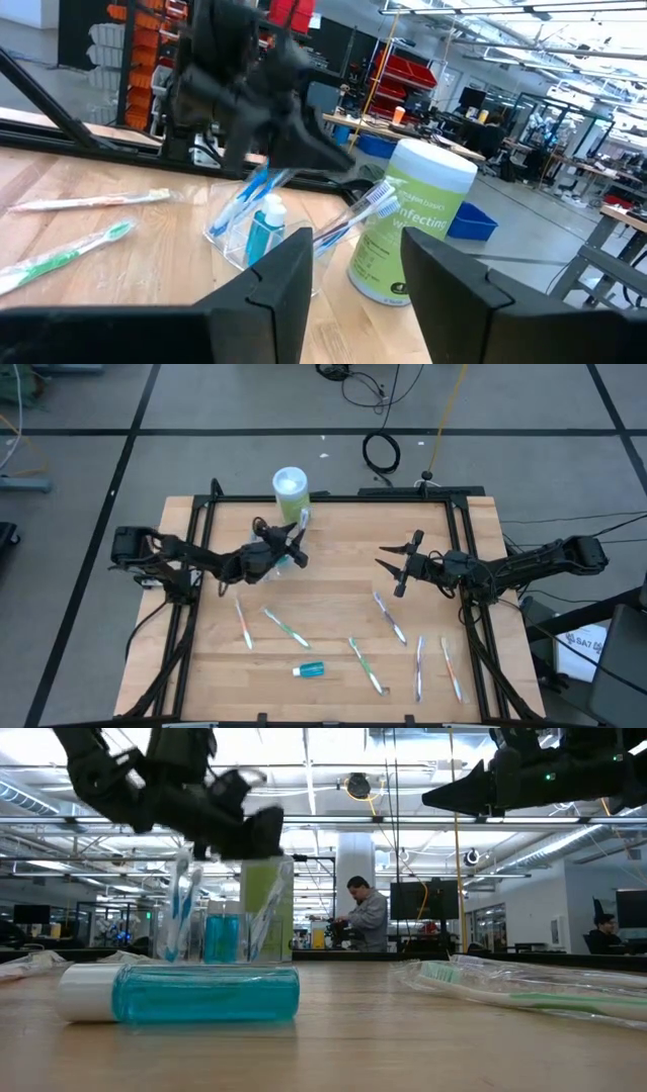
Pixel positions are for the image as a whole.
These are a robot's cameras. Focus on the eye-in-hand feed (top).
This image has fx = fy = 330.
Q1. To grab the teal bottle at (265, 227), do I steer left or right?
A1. left

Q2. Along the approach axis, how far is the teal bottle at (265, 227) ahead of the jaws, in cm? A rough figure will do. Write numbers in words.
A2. twenty-six centimetres

